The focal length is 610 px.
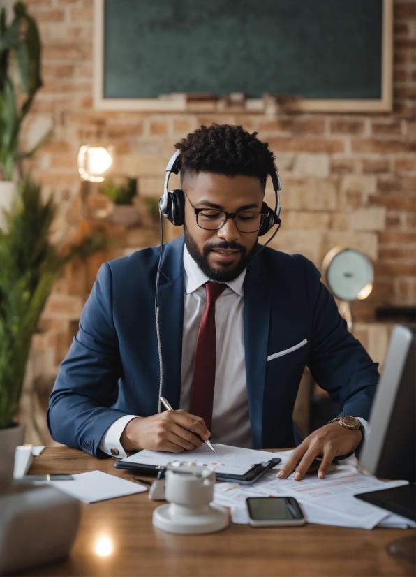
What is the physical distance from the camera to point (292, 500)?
972mm

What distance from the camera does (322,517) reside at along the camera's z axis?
3.04ft

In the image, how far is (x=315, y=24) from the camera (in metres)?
2.95

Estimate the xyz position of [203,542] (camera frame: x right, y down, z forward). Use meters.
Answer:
(-0.01, 0.35, 0.84)

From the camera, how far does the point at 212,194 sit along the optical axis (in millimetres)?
1526

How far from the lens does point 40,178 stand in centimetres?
304

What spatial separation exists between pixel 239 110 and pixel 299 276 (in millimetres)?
1565

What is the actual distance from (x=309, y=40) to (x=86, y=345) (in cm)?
212

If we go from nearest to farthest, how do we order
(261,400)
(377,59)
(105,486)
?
(105,486) → (261,400) → (377,59)

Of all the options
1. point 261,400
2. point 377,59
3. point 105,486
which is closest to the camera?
point 105,486

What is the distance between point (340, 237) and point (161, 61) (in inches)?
48.4

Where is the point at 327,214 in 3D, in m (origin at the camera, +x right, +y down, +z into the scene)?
(0.59, -0.37, 3.02)

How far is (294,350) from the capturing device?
5.13ft

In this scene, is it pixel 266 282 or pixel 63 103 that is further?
pixel 63 103

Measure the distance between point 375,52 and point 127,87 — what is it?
122 cm

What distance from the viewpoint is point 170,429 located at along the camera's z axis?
3.93 ft

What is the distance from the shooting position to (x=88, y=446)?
1.27 metres

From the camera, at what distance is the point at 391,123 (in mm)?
2994

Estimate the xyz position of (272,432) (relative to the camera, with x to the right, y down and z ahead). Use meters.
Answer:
(0.16, 0.36, 1.55)

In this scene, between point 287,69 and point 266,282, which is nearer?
point 266,282

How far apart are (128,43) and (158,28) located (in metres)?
0.16

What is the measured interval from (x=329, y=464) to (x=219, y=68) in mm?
2330
